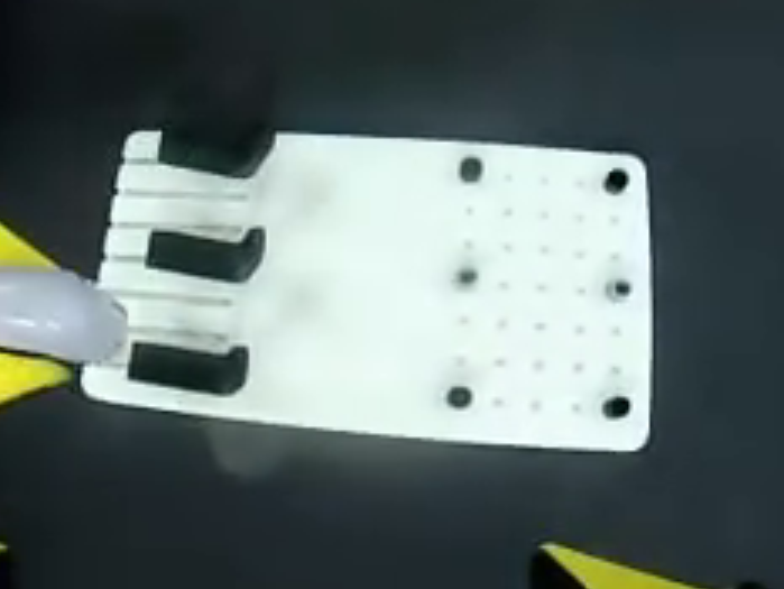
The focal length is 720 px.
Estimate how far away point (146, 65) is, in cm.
42.3
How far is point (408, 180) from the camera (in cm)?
37.1
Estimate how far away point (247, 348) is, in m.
0.35
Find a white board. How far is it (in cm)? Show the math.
Pixel: (422, 301)
Opposite edges: (363, 433), (381, 138)
Apparent size = sqrt((381 - 363)^2 + (433 - 138)^2) = 296 px
Actual size ≈ 15.8 cm
Distance from the camera = focal length * actual size / apparent size = 720 * 15.8 / 296 = 38.4 cm
